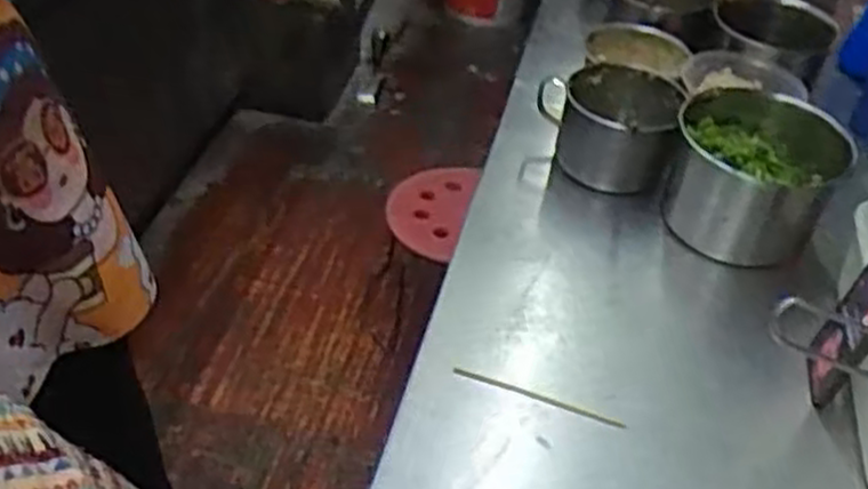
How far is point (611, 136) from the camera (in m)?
0.964
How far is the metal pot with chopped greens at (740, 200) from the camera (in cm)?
97.3
